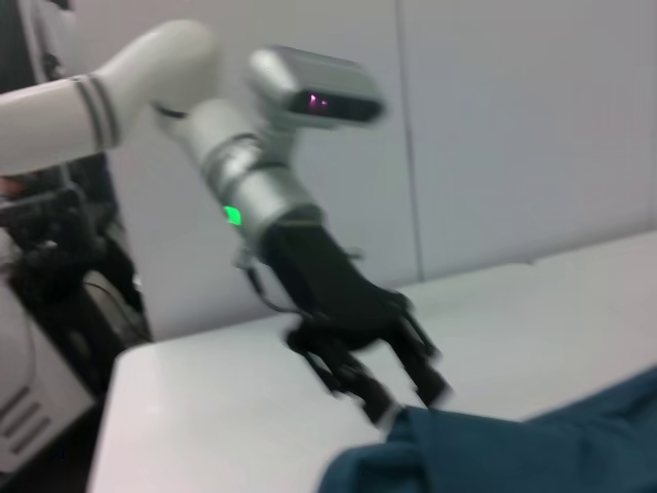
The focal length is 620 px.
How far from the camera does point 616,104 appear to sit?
0.881 meters

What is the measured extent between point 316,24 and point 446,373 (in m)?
0.441

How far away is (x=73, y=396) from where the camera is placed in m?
1.803

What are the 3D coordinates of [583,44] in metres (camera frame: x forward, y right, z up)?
(0.837, 0.332, 0.273)

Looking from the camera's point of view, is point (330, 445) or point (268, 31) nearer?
point (330, 445)

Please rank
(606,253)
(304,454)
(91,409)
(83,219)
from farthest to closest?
(83,219) → (606,253) → (91,409) → (304,454)

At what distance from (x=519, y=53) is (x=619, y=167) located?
0.242m

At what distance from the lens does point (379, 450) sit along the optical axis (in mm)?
550

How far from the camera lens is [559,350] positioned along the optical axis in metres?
0.667

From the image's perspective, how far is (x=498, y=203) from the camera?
89.5cm

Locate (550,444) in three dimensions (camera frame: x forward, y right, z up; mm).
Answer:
(526, 181, -163)

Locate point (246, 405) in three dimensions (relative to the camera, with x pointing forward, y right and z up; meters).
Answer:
(0.673, -0.095, -0.168)

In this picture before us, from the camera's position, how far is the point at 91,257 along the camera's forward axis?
160.5cm

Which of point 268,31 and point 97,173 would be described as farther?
point 97,173

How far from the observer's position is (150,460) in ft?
1.990

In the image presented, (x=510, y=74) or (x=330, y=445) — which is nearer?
(x=330, y=445)

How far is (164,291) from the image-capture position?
86.5cm

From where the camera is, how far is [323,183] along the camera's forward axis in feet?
2.755

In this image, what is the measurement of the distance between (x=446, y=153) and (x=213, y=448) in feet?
1.602

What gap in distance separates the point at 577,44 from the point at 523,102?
0.329 feet

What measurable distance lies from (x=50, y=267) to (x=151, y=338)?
0.903m

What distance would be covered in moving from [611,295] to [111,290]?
60.21 inches

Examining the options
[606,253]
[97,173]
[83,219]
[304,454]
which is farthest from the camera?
[97,173]
